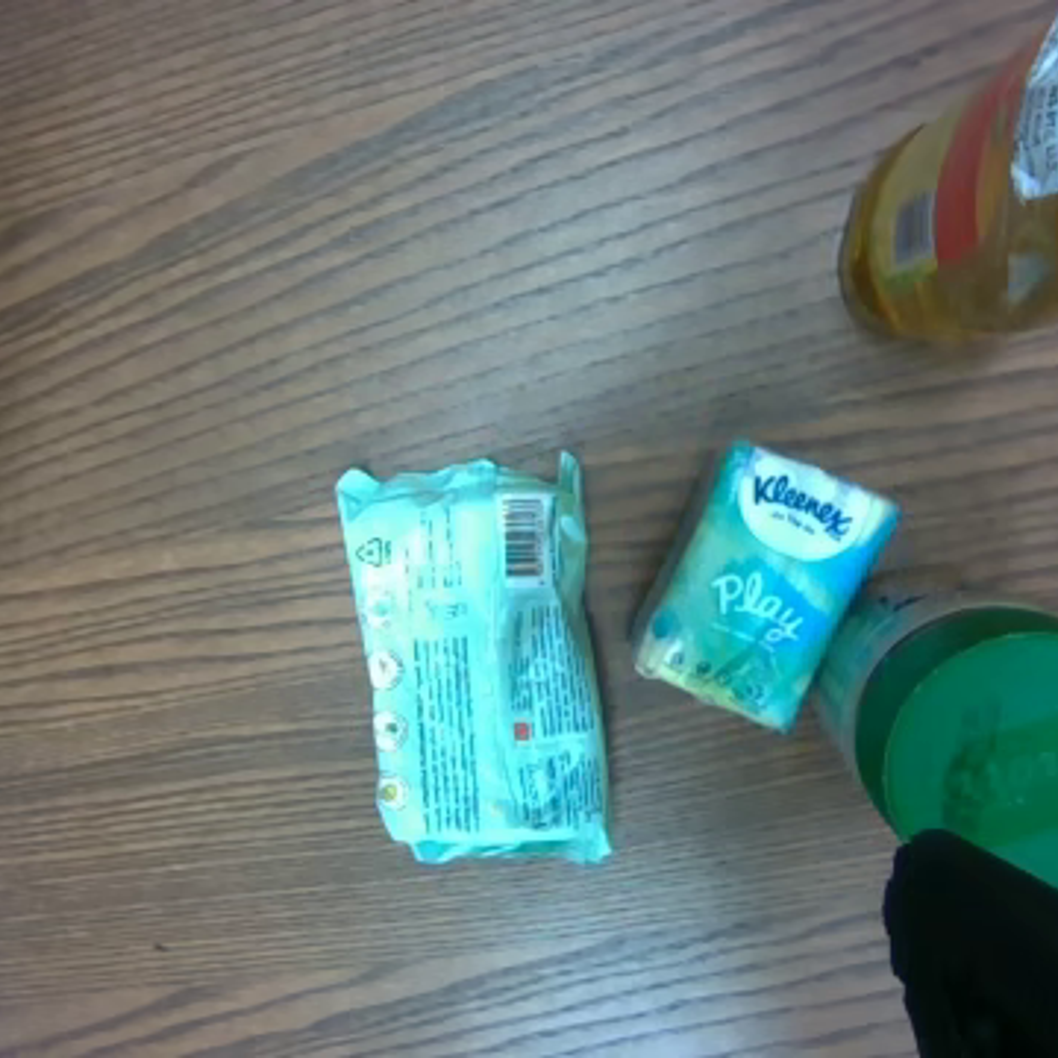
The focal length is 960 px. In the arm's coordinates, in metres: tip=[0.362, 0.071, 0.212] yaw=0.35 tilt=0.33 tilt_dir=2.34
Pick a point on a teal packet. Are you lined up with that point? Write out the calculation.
Teal packet: pixel (786, 530)
Spot straight below the gripper: (530, 559)
Error right in the image ≈ 0.072 m
Error up in the image ≈ 0.011 m
Image right, in the arm's axes = (cos(yaw), sin(yaw)) = (cos(0.35), sin(0.35)) = (0.939, 0.343)
Image up, in the arm's axes = (-sin(yaw), cos(yaw)) = (-0.343, 0.939)
Move = error right × image right + error up × image up = 0.072 × (0.939, 0.343) + 0.011 × (-0.343, 0.939) = (0.064, 0.035) m
Target = tip + move = (0.362, 0.071) + (0.064, 0.035) = (0.426, 0.106) m
Distance to move = √(0.064² + 0.035²) = 0.073 m
Lined up (within 0.02 m)? 0.073 ≥ 0.02, so no
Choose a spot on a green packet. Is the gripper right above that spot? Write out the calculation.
Green packet: pixel (465, 533)
Spot straight below the gripper: (530, 559)
Error right in the image ≈ -0.020 m
Error up in the image ≈ 0.007 m
Image right, in the arm's axes = (cos(yaw), sin(yaw)) = (cos(0.35), sin(0.35)) = (0.939, 0.343)
Image up, in the arm's axes = (-sin(yaw), cos(yaw)) = (-0.343, 0.939)
Move = error right × image right + error up × image up = -0.020 × (0.939, 0.343) + 0.007 × (-0.343, 0.939) = (-0.021, 0.000) m
Target = tip + move = (0.362, 0.071) + (-0.021, 0.000) = (0.341, 0.071) m
Distance to move = √((-0.021)² + 0.000²) = 0.021 m
Lined up (within 0.02 m)? 0.021 ≥ 0.02, so no
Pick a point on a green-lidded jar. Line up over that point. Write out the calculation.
Green-lidded jar: pixel (1009, 733)
Spot straight below the gripper: (530, 559)
Error right in the image ≈ 0.112 m
Error up in the image ≈ -0.027 m
Image right, in the arm's axes = (cos(yaw), sin(yaw)) = (cos(0.35), sin(0.35)) = (0.939, 0.343)
Image up, in the arm's axes = (-sin(yaw), cos(yaw)) = (-0.343, 0.939)
Move = error right × image right + error up × image up = 0.112 × (0.939, 0.343) + (-0.027) × (-0.343, 0.939) = (0.114, 0.013) m
Target = tip + move = (0.362, 0.071) + (0.114, 0.013) = (0.476, 0.084) m
Distance to move = √(0.114² + 0.013²) = 0.115 m
Already lined up (within 0.02 m)? 0.115 ≥ 0.02, so no
